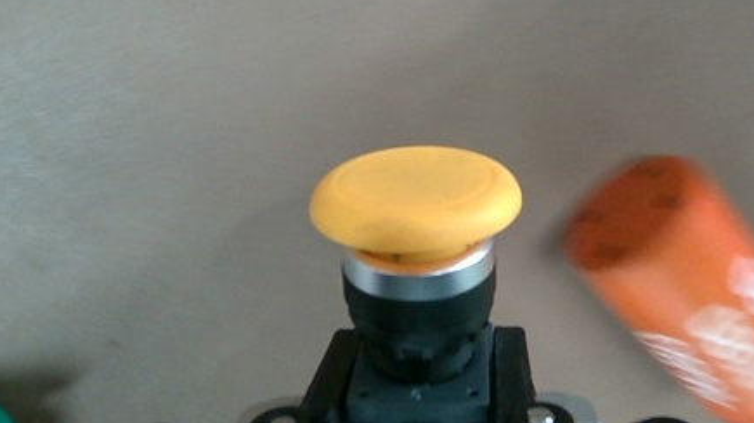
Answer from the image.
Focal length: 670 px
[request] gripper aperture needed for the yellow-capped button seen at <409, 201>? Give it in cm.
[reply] 3.9cm
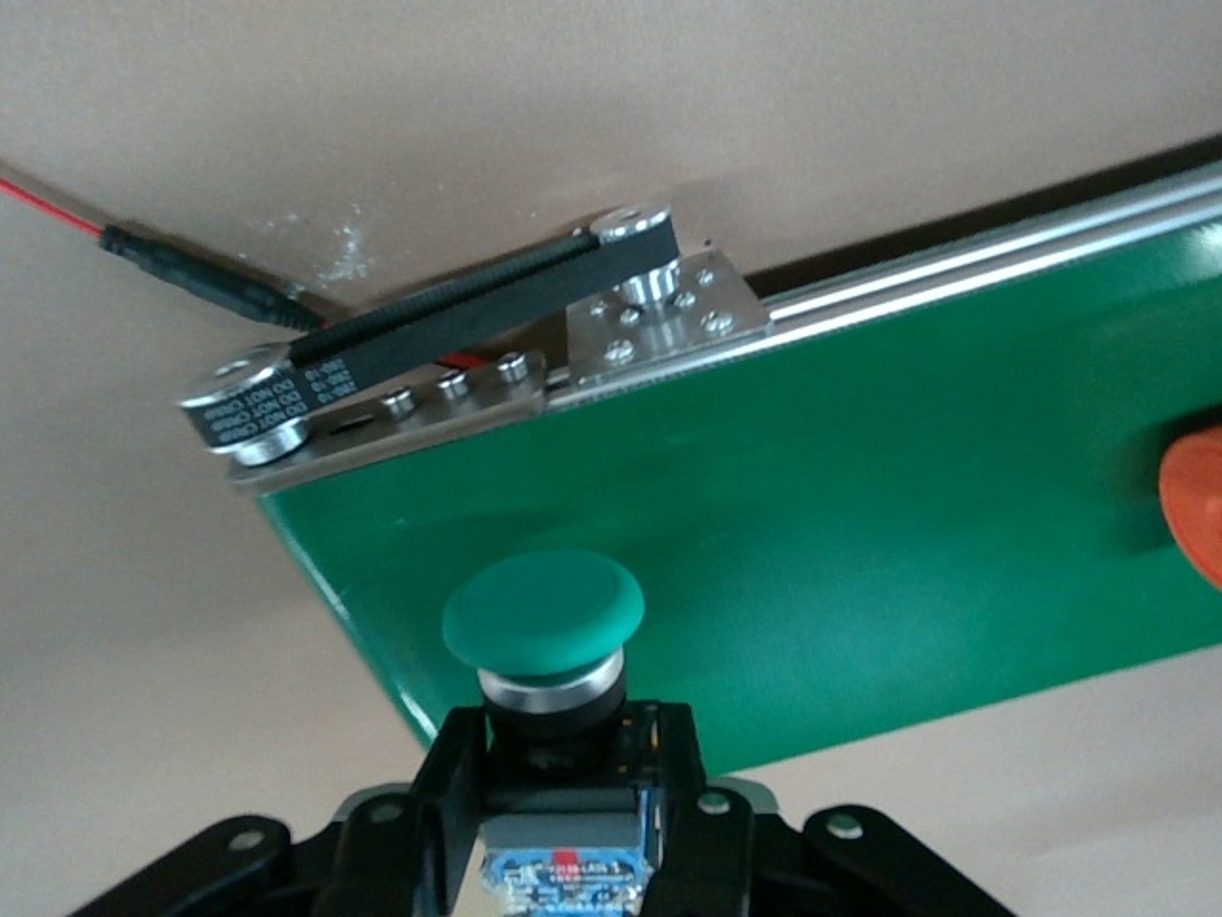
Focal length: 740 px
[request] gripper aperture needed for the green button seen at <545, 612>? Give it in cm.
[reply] 3.7cm
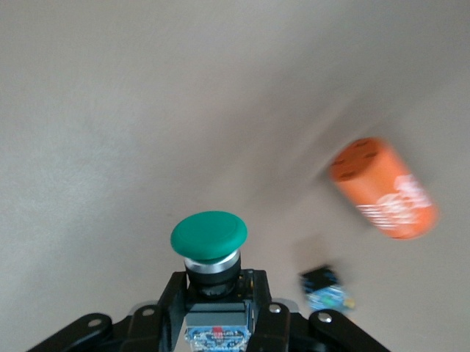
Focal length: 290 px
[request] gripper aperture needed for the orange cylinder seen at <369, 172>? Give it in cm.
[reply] 4.6cm
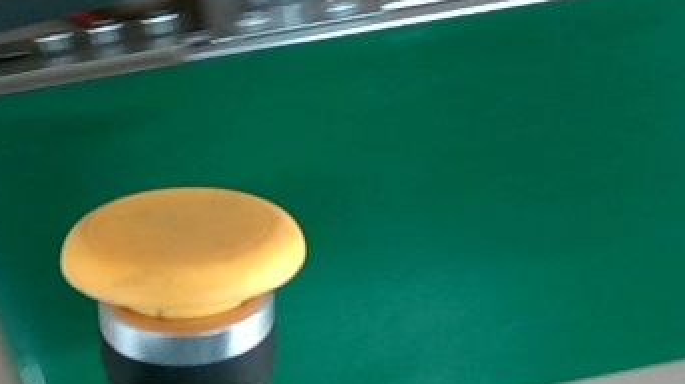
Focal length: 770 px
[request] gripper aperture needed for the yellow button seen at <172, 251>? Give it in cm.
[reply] 4.0cm
